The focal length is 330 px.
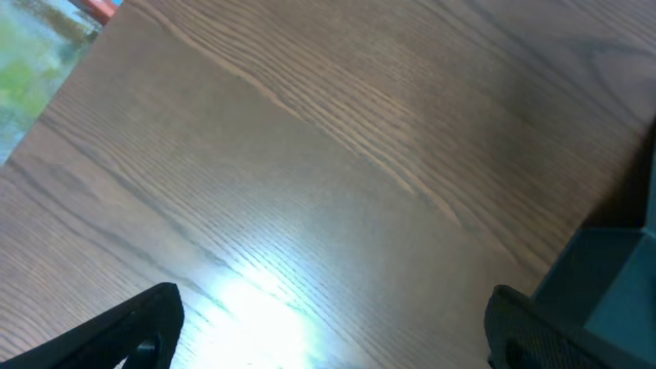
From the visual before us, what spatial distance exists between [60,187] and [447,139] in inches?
18.83

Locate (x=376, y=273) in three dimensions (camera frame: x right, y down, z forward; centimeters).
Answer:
(5.2, 10.0, 37.6)

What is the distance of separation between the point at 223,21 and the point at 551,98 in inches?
15.99

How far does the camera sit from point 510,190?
1.225 ft

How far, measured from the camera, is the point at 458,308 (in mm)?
366

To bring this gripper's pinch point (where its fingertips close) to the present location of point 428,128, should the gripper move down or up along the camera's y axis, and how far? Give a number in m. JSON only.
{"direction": "up", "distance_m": 0.099}

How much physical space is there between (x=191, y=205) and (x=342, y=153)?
0.19 m

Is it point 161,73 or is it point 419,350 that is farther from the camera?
point 161,73

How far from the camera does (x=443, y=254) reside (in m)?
0.37

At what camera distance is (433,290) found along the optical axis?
1.213 feet

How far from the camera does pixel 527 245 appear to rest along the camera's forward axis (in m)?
0.37

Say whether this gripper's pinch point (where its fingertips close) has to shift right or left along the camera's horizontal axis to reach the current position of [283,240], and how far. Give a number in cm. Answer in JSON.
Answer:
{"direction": "left", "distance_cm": 5.4}

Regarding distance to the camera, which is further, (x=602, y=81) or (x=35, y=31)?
(x=35, y=31)

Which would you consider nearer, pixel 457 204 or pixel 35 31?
pixel 457 204

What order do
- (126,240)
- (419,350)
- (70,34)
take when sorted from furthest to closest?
(70,34)
(126,240)
(419,350)

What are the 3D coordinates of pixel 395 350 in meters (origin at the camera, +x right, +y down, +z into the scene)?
(0.071, 0.183, 0.367)

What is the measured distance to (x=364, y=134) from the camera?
1.285ft

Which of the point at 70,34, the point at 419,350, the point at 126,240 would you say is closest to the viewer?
the point at 419,350

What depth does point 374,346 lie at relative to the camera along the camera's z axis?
14.50 inches

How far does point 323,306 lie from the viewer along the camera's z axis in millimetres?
377

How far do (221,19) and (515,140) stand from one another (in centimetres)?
38.5

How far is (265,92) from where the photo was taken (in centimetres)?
40.5

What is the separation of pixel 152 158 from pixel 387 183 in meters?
0.29

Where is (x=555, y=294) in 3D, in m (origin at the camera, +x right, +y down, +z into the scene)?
(0.228, 0.112, 0.335)

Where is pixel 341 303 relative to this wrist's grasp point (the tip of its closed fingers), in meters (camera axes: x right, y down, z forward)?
(0.013, 0.101, 0.280)

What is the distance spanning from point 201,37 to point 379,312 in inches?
15.66

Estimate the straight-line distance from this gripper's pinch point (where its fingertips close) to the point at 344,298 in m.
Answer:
0.30
